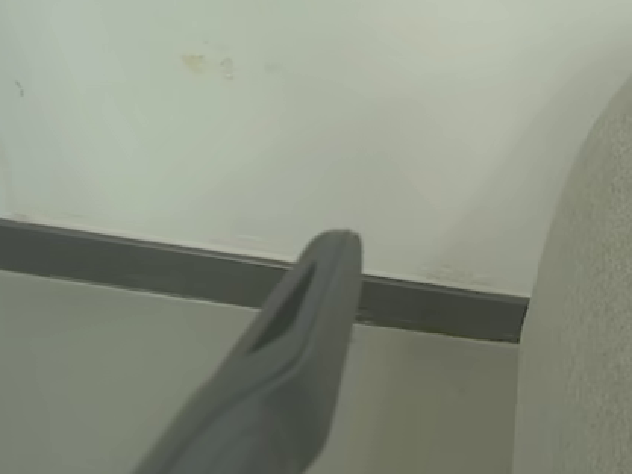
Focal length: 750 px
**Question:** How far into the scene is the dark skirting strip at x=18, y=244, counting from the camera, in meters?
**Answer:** 0.638 m.

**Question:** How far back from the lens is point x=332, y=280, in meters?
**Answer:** 0.102 m.

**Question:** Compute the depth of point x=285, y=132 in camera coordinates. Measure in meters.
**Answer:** 0.511 m.

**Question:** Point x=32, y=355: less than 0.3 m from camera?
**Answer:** No.

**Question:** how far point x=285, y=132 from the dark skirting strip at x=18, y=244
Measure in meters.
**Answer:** 0.247 m.

